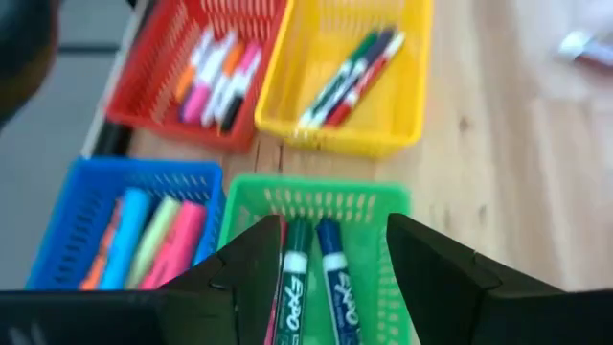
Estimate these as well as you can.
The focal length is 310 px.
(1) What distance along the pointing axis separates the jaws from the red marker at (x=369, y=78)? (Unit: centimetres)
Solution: 18.9 cm
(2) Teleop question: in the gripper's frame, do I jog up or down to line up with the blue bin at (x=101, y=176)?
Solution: down
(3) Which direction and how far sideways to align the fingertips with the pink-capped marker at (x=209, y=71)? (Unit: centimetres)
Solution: left: 10.4 cm
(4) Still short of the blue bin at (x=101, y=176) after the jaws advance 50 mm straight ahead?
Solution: yes
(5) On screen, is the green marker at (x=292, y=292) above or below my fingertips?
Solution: below
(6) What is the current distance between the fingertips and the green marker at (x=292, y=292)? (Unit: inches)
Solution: 4.8 in
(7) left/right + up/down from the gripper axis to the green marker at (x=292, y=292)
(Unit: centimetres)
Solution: left: 2.1 cm, down: 9.3 cm
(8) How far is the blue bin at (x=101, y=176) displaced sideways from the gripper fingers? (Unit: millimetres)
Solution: left: 166 mm
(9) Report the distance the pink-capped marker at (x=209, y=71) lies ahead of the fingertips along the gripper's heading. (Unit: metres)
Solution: 0.208 m
